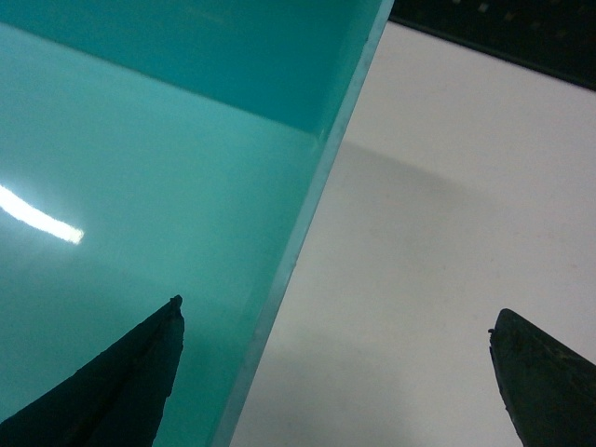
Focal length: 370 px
### farther from camera: the spot at [3, 326] or the spot at [146, 139]?
the spot at [146, 139]

### depth of the spot at [24, 42]
[centimetres]
21.4cm

### Camera-to-spot at [128, 60] range in centimetres?
20.8cm

### Camera-to-spot at [563, 200] range in centimetres?
22.8cm

### distance from camera to the spot at [140, 184] in centimetres?
19.4cm

### How far does the spot at [98, 263] sit from the spot at [24, 42] in centimetres?
14.3cm

### How far is the spot at [98, 263] from where the picture was taken in centimetres?
18.0cm

